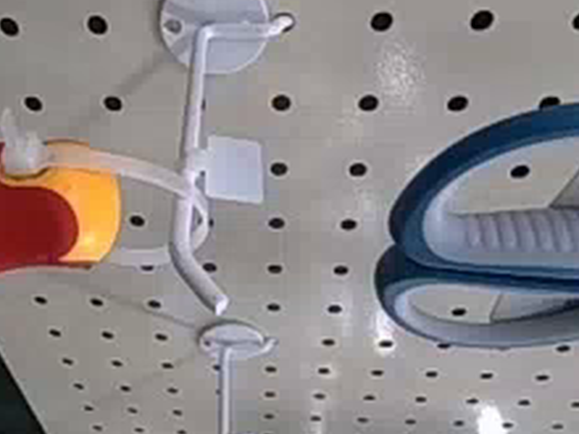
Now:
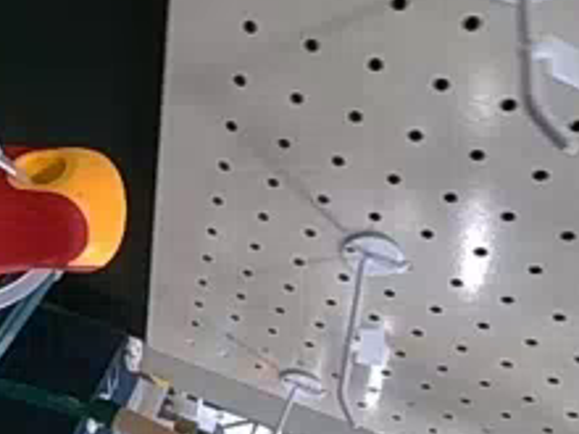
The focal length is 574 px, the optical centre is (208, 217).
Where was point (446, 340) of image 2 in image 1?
[350, 395]
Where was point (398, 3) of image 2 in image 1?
[113, 104]
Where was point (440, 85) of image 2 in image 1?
hidden
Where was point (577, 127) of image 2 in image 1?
[359, 169]
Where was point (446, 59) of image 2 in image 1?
hidden
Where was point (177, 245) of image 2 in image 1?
[43, 383]
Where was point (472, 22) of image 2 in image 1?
hidden
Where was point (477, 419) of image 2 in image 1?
out of view
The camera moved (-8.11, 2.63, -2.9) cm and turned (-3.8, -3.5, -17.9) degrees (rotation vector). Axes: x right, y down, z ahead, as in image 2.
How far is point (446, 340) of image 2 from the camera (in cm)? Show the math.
In image 1: (350, 395)
Lens distortion: small
Without the rotation = (350, 395) rotated by (3.8, 3.5, 17.9) degrees = (328, 397)
Shift in x = 328 - 446 = -118 px
Pixels from centre = 328 - 208 = 120 px
Depth = (focal length * move right - pixels from centre * move ahead) / shift = (574 * (-8.11) - 120 * (-2.9)) / (-118) = (-4655.14 - (-348)) / (-118) = -4307.14 / (-118) = 36.5 cm
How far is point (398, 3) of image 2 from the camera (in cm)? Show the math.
In image 1: (113, 104)
Lens distortion: small
Without the rotation = (113, 104) rotated by (3.8, 3.5, 17.9) degrees = (192, 47)
Shift in x = 192 - 398 = -206 px
Pixels from centre = 192 - 208 = -16 px
Depth = (focal length * move right - pixels from centre * move ahead) / shift = (574 * (-8.11) - (-16) * (-2.9)) / (-206) = (-4655.14 - 46.4) / (-206) = -4701.54 / (-206) = 22.8 cm
